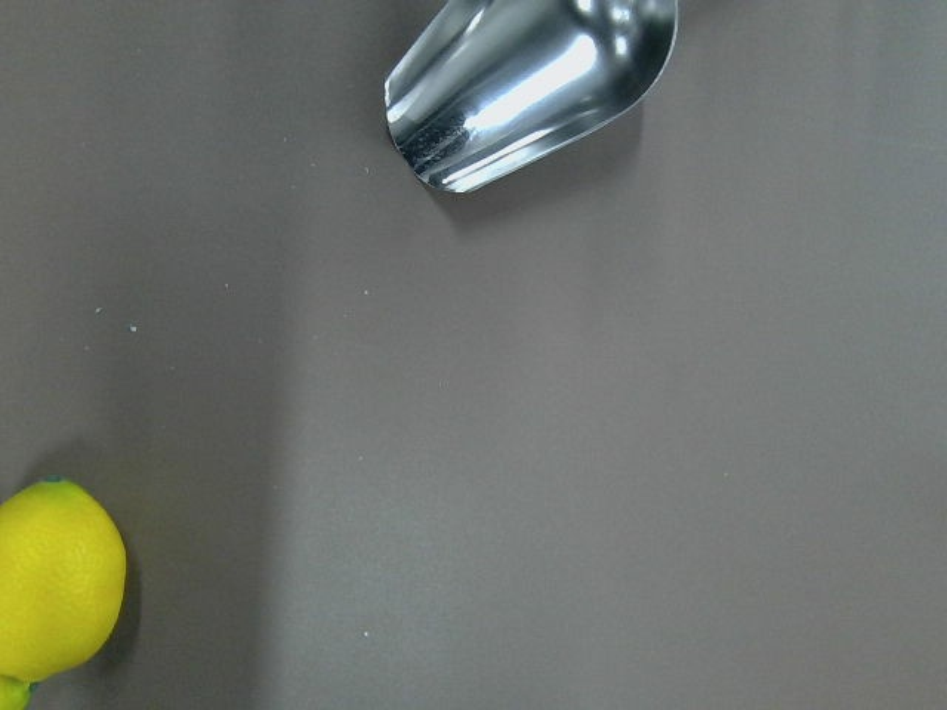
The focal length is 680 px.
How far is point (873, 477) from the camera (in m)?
0.383
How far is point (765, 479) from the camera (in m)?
0.378
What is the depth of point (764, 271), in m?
0.372
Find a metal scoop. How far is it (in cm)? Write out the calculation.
Location: (518, 88)
Endpoints: (385, 96), (642, 96)
Span in pixels = 642 - 385 = 257 px
Physical span ≈ 12.5 cm
Distance from the camera = focal length * physical span / span in pixels = 680 * 12.5 / 257 = 33.1 cm
